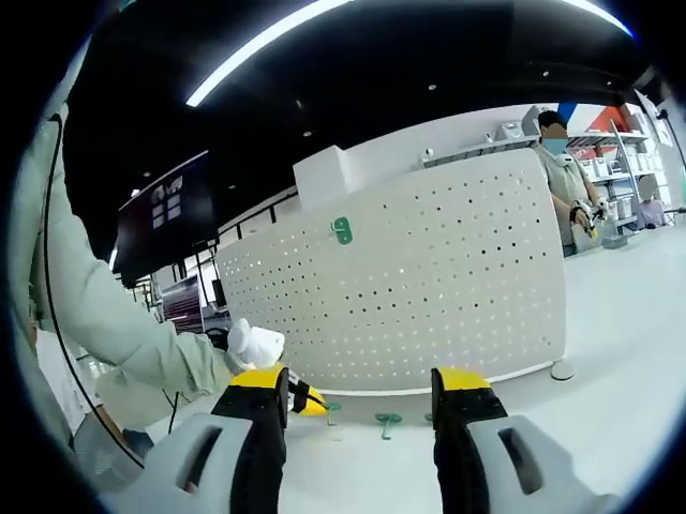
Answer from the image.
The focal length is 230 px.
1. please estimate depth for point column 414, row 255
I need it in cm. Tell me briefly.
It's about 33.5 cm away.
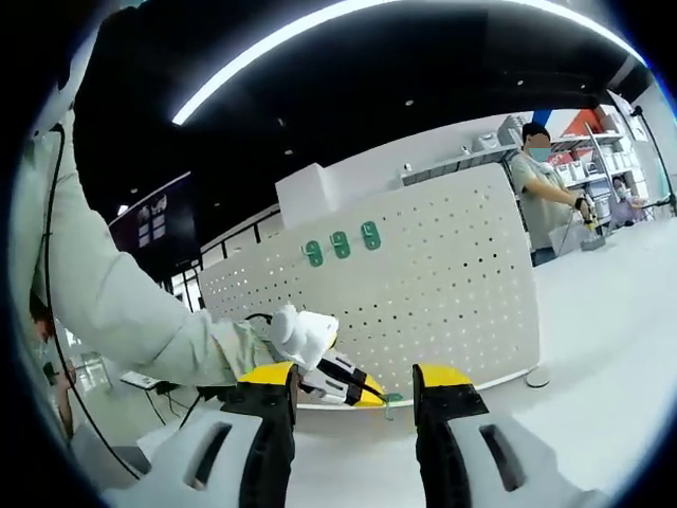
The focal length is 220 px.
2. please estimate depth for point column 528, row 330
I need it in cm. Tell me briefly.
It's about 27.6 cm away.
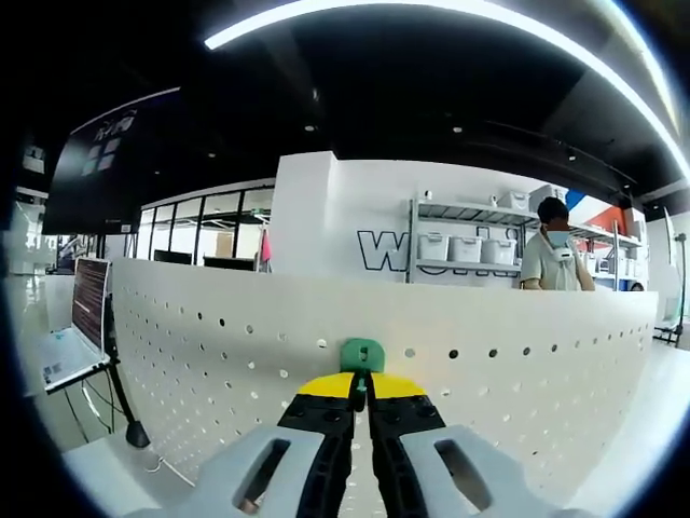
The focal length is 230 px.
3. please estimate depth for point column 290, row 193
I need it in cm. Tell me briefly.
It's about 261.9 cm away.
